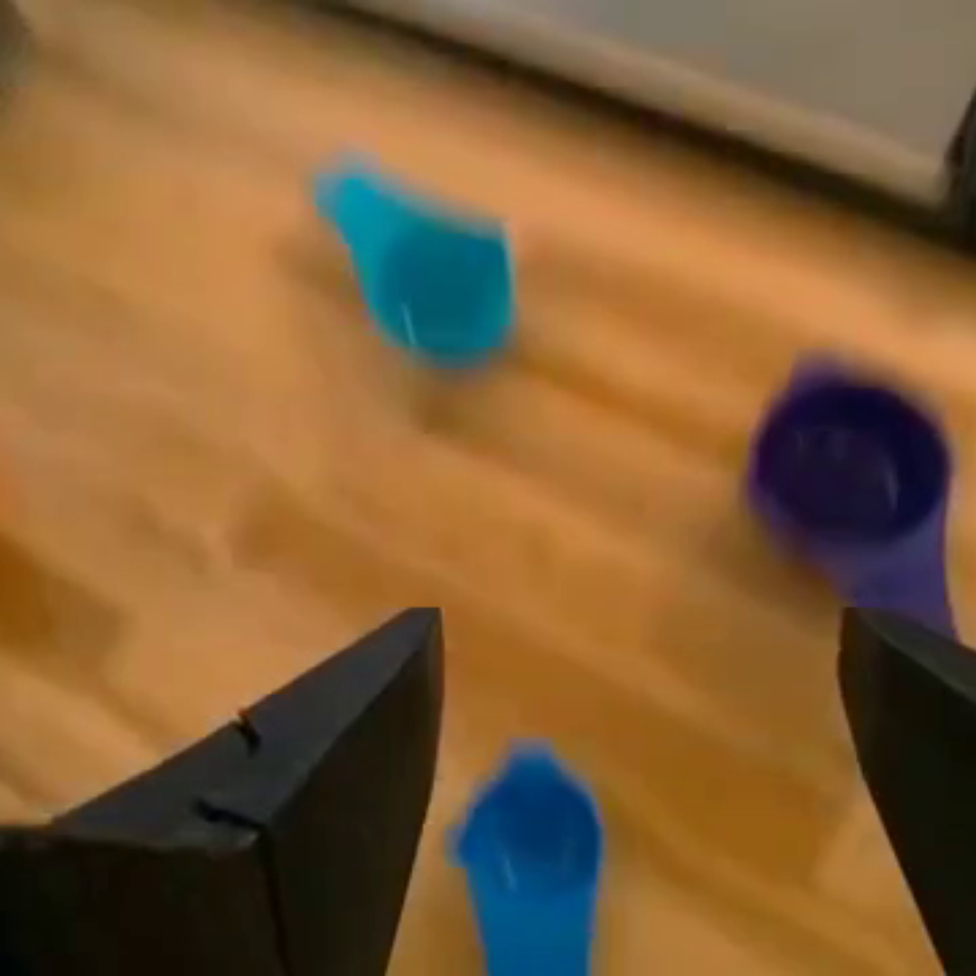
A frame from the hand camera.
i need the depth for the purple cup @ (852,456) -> It's 35.7cm away.
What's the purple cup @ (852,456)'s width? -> I'd estimate 7.7cm.
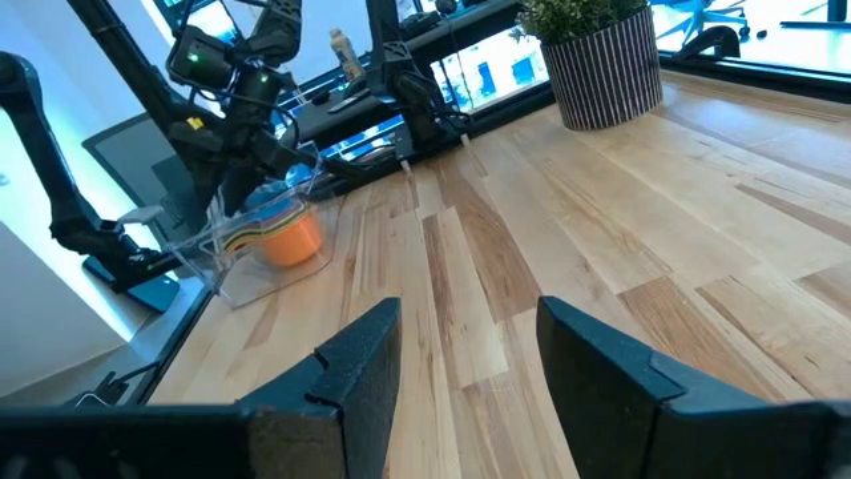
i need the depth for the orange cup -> It's 51.8cm away.
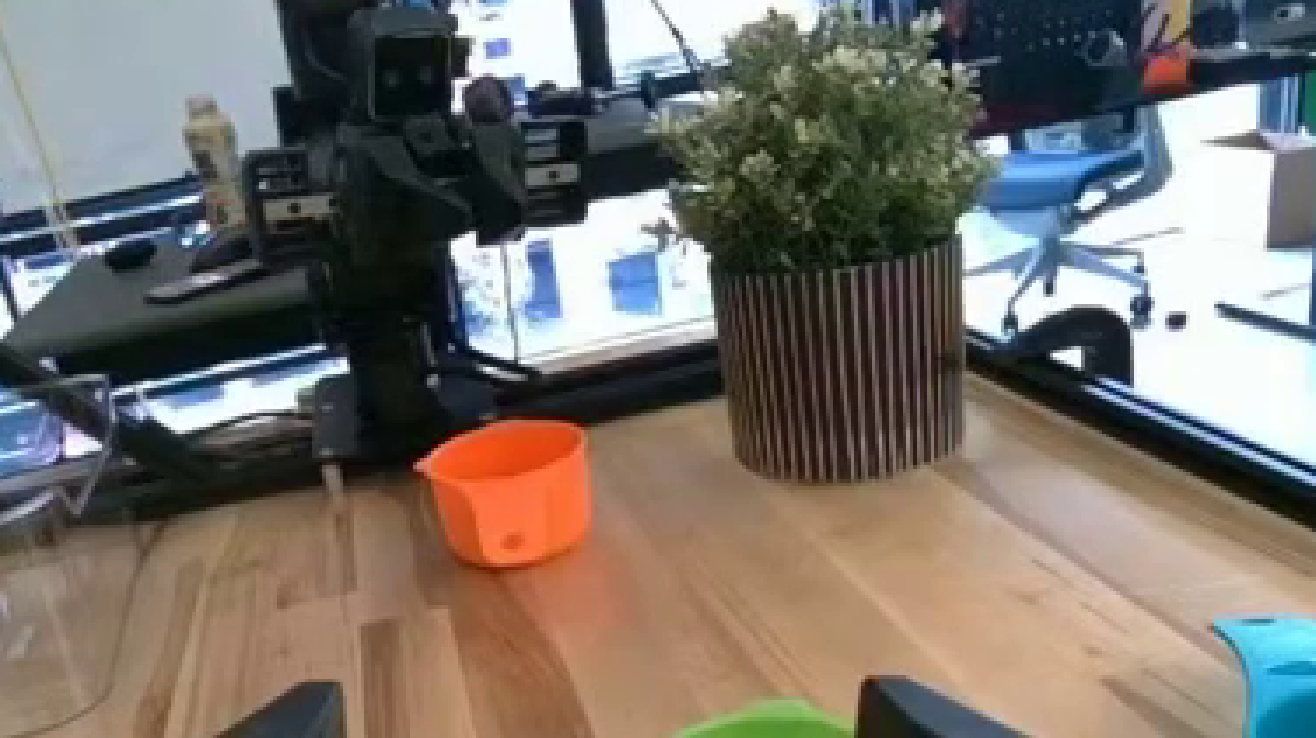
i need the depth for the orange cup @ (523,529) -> It's 57.9cm away.
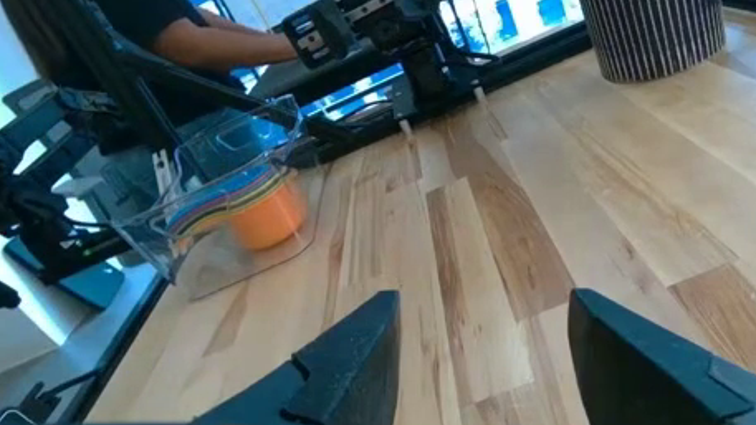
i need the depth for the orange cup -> It's 51.7cm away.
